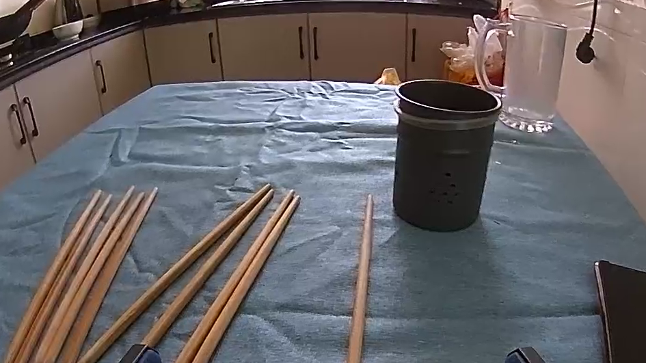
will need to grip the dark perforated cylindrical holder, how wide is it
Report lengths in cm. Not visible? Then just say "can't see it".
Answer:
7.1
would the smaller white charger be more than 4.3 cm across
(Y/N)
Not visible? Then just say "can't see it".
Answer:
can't see it
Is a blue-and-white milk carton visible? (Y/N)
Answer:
N
